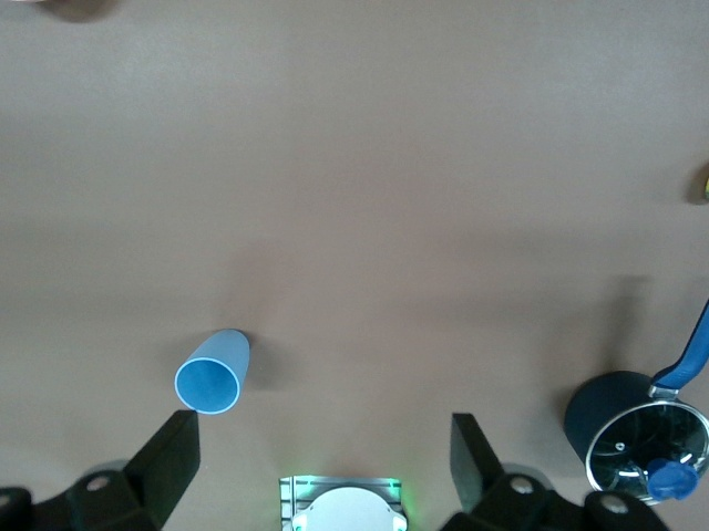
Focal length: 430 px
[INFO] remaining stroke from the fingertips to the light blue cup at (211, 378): 39.0 centimetres
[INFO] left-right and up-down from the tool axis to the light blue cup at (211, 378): left: 17.9 centimetres, down: 13.4 centimetres
